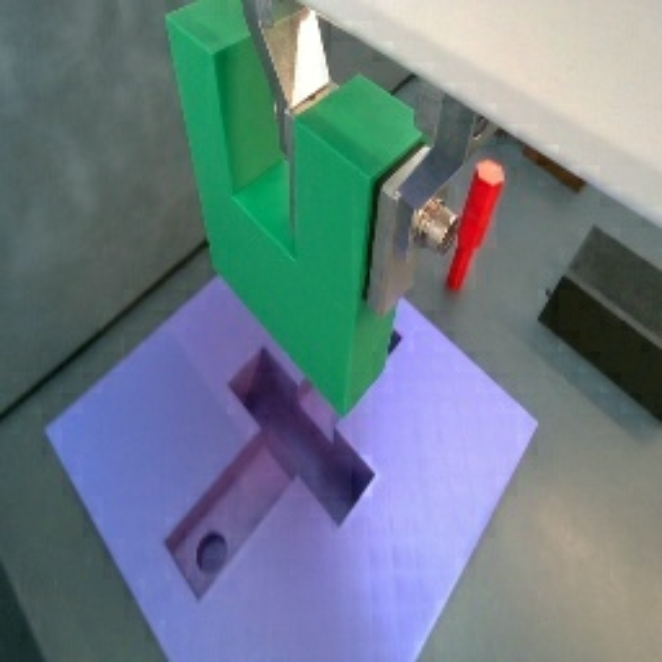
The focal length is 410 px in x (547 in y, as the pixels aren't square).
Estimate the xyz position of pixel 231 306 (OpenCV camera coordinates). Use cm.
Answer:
(-6.9, -1.6, 30.5)

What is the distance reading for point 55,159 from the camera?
1.059 ft

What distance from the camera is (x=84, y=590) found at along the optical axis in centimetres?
26.5

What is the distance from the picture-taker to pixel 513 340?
0.37m

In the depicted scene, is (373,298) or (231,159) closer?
(373,298)

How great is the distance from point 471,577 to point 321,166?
0.25 m

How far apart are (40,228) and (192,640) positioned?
0.868ft

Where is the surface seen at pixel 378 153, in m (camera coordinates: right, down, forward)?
(0.016, -0.039, 0.117)

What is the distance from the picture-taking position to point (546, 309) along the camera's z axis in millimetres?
366

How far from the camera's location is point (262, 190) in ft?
0.58

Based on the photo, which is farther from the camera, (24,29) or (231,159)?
(24,29)

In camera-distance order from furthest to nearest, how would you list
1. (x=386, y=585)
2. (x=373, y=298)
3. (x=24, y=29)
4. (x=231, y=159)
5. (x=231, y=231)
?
1. (x=24, y=29)
2. (x=386, y=585)
3. (x=231, y=231)
4. (x=231, y=159)
5. (x=373, y=298)

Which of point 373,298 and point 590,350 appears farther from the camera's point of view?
point 590,350

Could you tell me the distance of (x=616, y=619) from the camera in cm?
26.8

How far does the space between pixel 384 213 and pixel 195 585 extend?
207 mm

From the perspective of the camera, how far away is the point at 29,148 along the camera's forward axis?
0.31 m

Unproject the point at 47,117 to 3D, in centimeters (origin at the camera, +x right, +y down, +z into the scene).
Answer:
(-21.9, -12.9, 31.9)

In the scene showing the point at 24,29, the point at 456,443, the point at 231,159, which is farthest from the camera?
the point at 24,29

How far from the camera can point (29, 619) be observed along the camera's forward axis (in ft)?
0.84

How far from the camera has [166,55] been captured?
36.8 cm

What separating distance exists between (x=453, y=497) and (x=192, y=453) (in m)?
0.16

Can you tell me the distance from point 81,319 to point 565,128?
1.203 ft

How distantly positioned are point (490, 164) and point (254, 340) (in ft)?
0.69
